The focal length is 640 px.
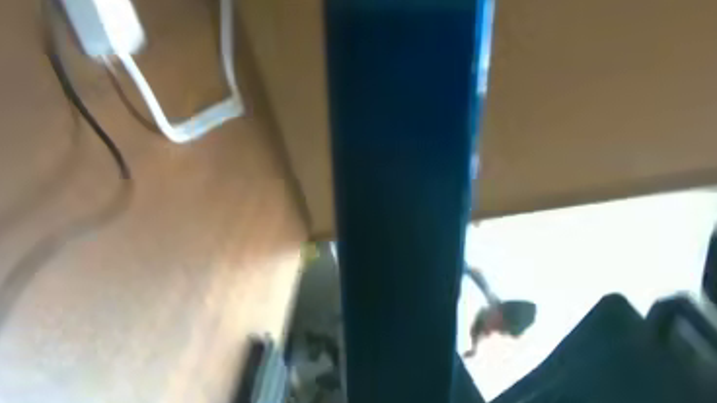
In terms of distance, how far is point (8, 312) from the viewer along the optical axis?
1.237ft

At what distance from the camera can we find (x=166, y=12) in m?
0.654

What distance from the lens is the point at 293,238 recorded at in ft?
3.016

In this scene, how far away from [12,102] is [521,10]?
619mm

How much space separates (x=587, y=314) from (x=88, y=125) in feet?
1.296

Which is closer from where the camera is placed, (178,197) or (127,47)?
(127,47)

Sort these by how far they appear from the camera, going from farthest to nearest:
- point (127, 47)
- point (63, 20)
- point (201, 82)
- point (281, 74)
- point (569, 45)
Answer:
point (281, 74) → point (569, 45) → point (201, 82) → point (127, 47) → point (63, 20)

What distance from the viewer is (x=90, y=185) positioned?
47.4cm

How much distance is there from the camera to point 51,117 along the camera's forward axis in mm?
443

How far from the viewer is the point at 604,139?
874 mm

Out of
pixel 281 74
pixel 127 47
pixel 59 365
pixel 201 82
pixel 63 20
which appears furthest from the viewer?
pixel 281 74

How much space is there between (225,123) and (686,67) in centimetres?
61.1

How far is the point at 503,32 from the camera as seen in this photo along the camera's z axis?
828 mm

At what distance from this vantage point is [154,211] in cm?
55.8

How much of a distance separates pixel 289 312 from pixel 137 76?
41.1cm

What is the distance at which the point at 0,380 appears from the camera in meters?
0.363

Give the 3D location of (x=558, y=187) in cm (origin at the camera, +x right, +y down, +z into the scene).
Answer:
(29.7, -2.1, 92.0)

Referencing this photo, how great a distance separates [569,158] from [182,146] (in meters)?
0.547

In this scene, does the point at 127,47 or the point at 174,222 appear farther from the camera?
the point at 174,222

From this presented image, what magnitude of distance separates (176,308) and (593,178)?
619 mm

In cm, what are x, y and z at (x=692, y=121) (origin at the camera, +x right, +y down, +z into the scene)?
(47.0, -11.2, 84.7)

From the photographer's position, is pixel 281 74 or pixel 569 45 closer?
pixel 569 45

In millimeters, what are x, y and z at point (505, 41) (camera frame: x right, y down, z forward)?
(200, -217, 833)
